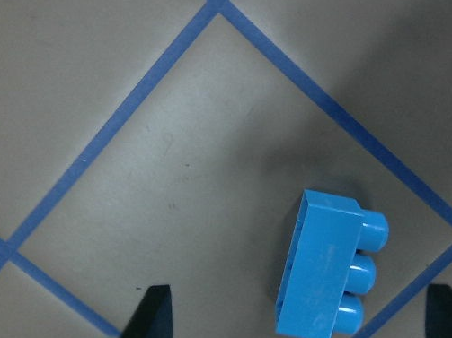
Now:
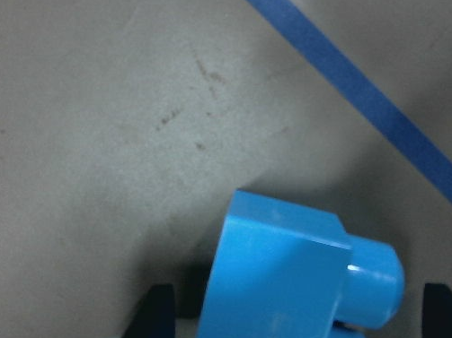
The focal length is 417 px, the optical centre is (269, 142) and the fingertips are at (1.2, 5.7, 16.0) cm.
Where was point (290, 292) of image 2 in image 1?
[337, 236]
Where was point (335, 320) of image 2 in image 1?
[357, 249]
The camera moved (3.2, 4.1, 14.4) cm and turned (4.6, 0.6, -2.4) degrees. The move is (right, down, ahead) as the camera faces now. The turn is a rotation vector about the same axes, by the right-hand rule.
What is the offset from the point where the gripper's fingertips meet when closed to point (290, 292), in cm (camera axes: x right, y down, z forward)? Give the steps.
Match in image 1: (337, 236)
Lens distortion: small
Without the rotation = (337, 236) rotated by (-4.6, -0.6, 2.4) degrees = (329, 274)
Disparity in x = 329 − 290 = 39 px
Pixels from centre = 329 − 269 = 60 px
Depth = (focal length × move right − pixels from centre × move ahead) ÷ disparity = (417 × 3.2 − 60 × 14.4) ÷ 39 = (1334.4 − 864) ÷ 39 = 470.4 ÷ 39 = 12.1 cm
Right of the camera = (x − centre x) × depth ÷ focal length = (290 − 269) × 12.1 ÷ 417 = 0.6 cm
Down from the camera = (y − centre y) × depth ÷ focal length = (292 − 142) × 12.1 ÷ 417 = 4.4 cm
From the fingertips = (right, down, depth) − fingertips = (0.6, 4.4, 12.1) − (1.2, 5.7, 16.0) = (-0.6, -1.3, -3.9) cm
Would the fingertips close on that exact spot? no
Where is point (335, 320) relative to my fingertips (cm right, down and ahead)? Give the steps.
Match in image 1: (357, 249)
Lens distortion: small
Without the rotation = (357, 249) rotated by (-4.6, -0.6, 2.4) degrees = (349, 289)
Disparity in y = 289 − 320 = -31 px
Pixels from centre = 289 − 142 = 147 px
Depth = (focal length × move down − pixels from centre × move ahead) ÷ disparity = (417 × 4.1 − 147 × 14.4) ÷ (-31) = (1709.7 − 2116.8) ÷ (-31) = -407.1 ÷ (-31) = 13.1 cm
Right of the camera = (x − centre x) × depth ÷ focal length = (335 − 269) × 13.1 ÷ 417 = 2.1 cm
Down from the camera = (y − centre y) × depth ÷ focal length = (320 − 142) × 13.1 ÷ 417 = 5.6 cm
From the fingertips = (right, down, depth) − fingertips = (2.1, 5.6, 13.1) − (1.2, 5.7, 16.0) = (0.9, -0.1, -2.9) cm
Would the fingertips close on that exact spot? maybe
